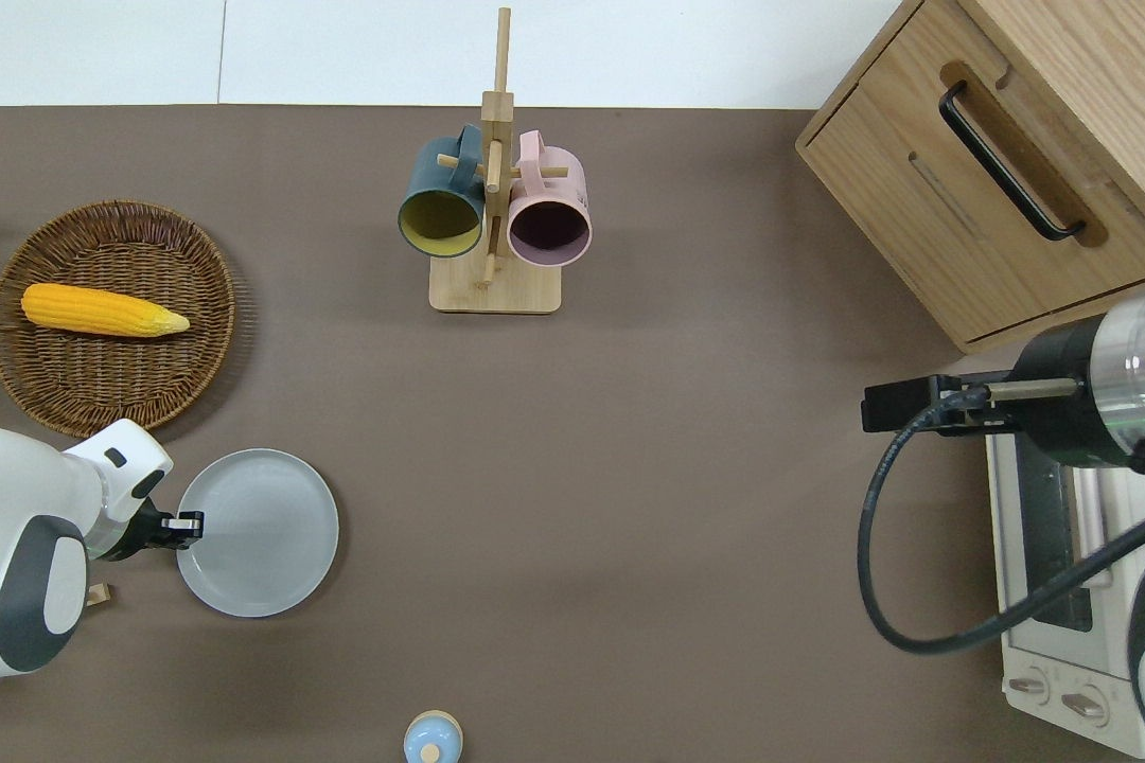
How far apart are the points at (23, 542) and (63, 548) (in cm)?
2.9
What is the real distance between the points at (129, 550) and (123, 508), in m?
0.075
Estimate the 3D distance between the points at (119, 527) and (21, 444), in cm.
13.2
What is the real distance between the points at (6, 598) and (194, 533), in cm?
24.3
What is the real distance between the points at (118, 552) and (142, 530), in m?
0.027
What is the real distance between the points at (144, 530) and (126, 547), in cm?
2.1
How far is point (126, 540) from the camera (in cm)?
67.3
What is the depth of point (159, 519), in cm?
71.2
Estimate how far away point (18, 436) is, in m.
0.542
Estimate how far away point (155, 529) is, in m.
0.708
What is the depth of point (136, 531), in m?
0.679
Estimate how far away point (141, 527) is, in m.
0.683
